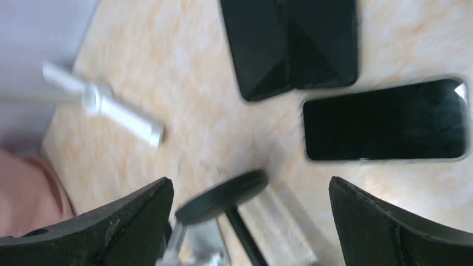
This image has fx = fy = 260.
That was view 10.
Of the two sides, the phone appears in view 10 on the right.
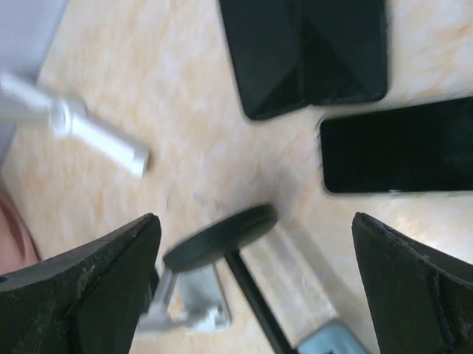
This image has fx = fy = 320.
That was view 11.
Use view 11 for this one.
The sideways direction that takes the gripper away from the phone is left.
